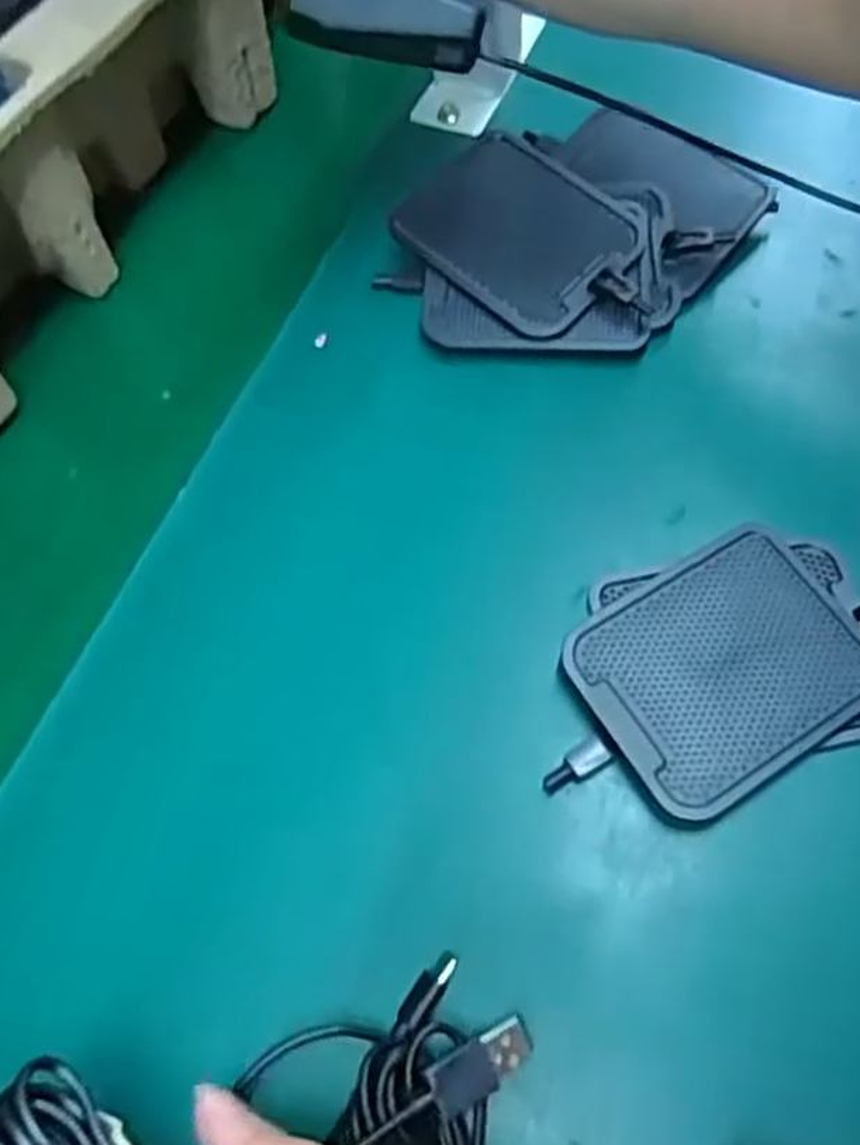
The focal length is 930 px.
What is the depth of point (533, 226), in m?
0.412
